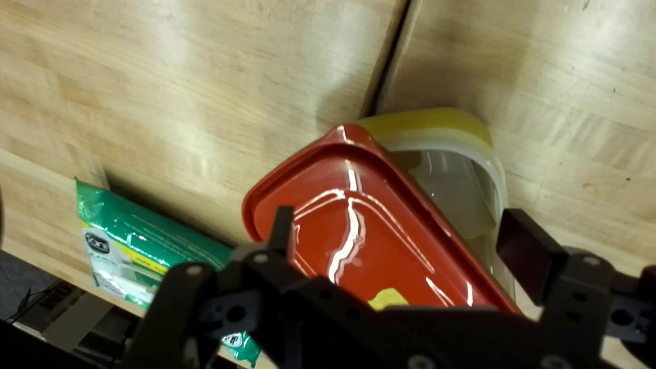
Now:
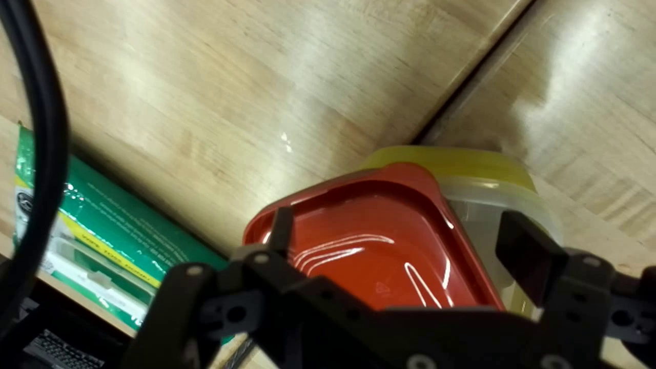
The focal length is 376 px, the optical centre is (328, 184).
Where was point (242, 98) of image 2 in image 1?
[225, 116]
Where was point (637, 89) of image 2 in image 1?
[530, 21]
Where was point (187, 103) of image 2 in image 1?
[187, 131]
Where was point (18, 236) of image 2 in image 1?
[95, 271]
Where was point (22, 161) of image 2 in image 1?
[82, 207]
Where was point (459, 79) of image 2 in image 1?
[382, 54]
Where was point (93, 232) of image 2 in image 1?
[143, 253]
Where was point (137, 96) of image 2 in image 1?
[151, 136]
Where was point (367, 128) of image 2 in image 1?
[325, 115]
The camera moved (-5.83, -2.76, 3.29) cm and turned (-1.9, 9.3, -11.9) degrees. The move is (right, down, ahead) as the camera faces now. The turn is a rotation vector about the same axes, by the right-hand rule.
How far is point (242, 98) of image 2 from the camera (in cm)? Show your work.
Match in image 1: (225, 116)
Lens distortion: small
Without the rotation = (225, 116) rotated by (1.9, -9.3, 11.9) degrees = (174, 71)
Disparity in x = 174 − 242 = -68 px
Pixels from centre = 174 − 328 = -154 px
Depth = (focal length × move right − pixels from centre × move ahead) ÷ disparity = (376 × (-5.83) − (-154) × 3.29) ÷ (-68) = (-2192.08 − (-506.66)) ÷ (-68) = -1685.42 ÷ (-68) = 24.8 cm
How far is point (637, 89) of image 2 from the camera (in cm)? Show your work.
Match in image 1: (530, 21)
Lens distortion: small
Without the rotation = (530, 21) rotated by (1.9, -9.3, 11.9) degrees = (487, 56)
Disparity in x = 487 − 637 = -150 px
Pixels from centre = 487 − 328 = 159 px
Depth = (focal length × move right − pixels from centre × move ahead) ÷ disparity = (376 × (-5.83) − 159 × 3.29) ÷ (-150) = (-2192.08 − 523.11) ÷ (-150) = -2715.19 ÷ (-150) = 18.1 cm
